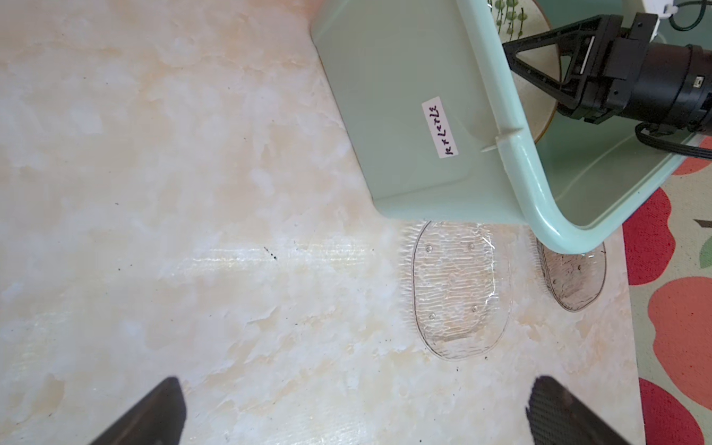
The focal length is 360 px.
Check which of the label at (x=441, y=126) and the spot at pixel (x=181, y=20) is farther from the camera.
The spot at pixel (x=181, y=20).
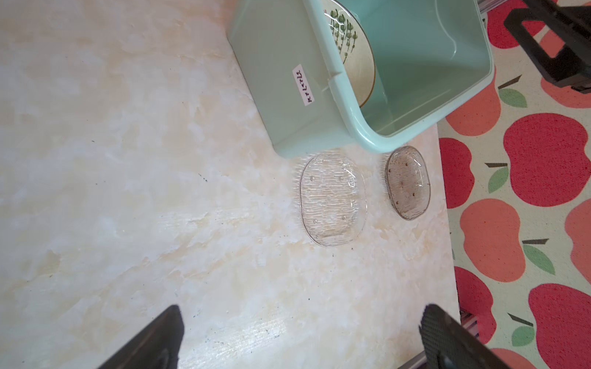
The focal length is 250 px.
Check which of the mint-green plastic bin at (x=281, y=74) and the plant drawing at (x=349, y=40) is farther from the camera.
The plant drawing.
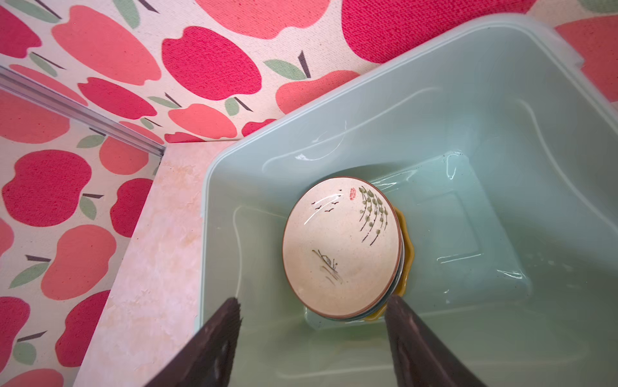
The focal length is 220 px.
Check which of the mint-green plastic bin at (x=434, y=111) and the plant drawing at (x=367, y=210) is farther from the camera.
The plant drawing.
